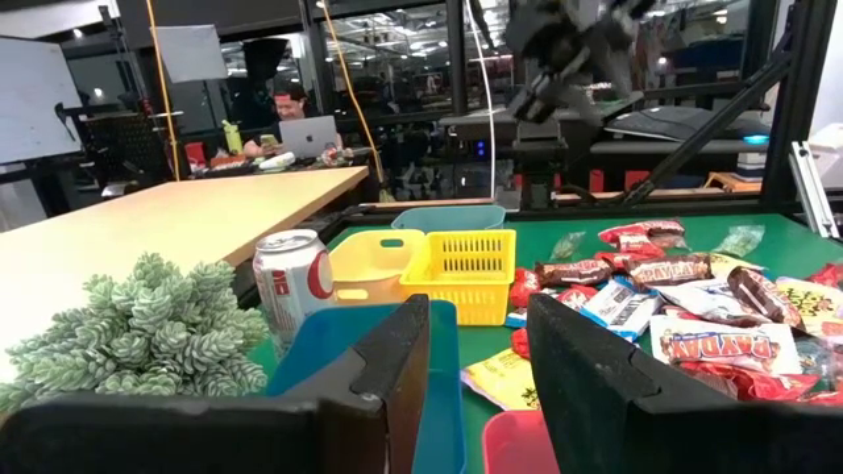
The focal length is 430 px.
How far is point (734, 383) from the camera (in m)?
0.291
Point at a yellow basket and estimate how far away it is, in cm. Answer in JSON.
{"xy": [461, 270], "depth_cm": 56.0}
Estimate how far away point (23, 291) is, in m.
0.616
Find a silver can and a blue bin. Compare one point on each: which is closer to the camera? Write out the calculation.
Silver can: at (291, 265), depth ~ 35.7 cm
Blue bin: at (449, 217), depth ~ 66.9 cm
Comparison: 35.7 < 66.9
Answer: silver can
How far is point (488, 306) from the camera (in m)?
0.422
